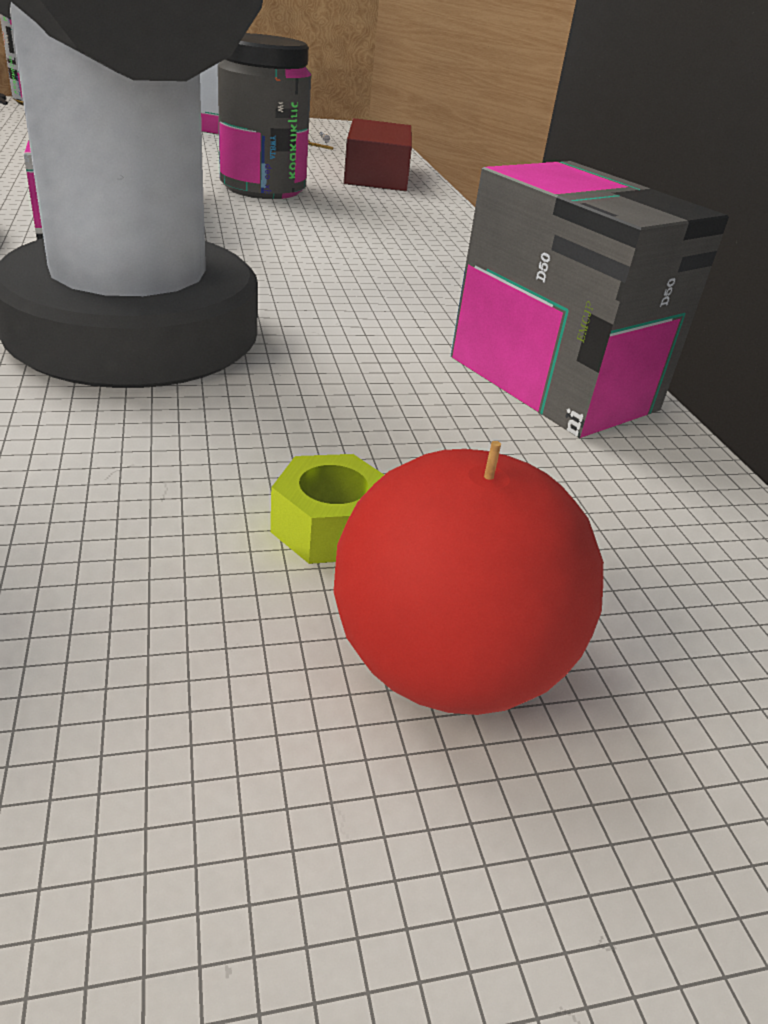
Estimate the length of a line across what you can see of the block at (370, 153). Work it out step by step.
Physical size ~ 5.6 cm
Endpoints: (346, 150), (410, 158)
Size in the image = sqrt((410 - 346)**2 + (158 - 150)**2) = 64 px
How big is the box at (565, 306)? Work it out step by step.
Physical size ~ 11.6 cm
Endpoints: (531, 407), (611, 175)
Size in the image = sqrt((611 - 531)**2 + (407 - 175)**2) = 245 px
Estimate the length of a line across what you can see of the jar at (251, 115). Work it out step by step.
Physical size ~ 6.9 cm
Endpoints: (218, 115), (309, 115)
Size in the image = 309 - 218 = 91 px
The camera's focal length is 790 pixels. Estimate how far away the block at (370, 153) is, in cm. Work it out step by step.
Distance = focal length * physical size / size in the image = 790 * 5.6 / 64 = 69.1 cm
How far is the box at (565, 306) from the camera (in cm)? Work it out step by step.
Distance = focal length * physical size / size in the image = 790 * 11.6 / 245 = 37.4 cm
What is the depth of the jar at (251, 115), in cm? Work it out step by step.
Distance = focal length * physical size / size in the image = 790 * 6.9 / 91 = 59.9 cm
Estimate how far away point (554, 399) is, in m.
0.372
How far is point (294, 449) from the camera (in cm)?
33.4
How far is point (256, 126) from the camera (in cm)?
59.3
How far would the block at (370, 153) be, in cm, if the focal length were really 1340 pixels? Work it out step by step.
Distance = focal length * physical size / size in the image = 1340 * 5.6 / 64 = 117.2 cm
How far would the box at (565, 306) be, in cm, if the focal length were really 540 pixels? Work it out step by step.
Distance = focal length * physical size / size in the image = 540 * 11.6 / 245 = 25.6 cm
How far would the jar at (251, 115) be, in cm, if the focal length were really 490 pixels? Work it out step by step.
Distance = focal length * physical size / size in the image = 490 * 6.9 / 91 = 37.2 cm
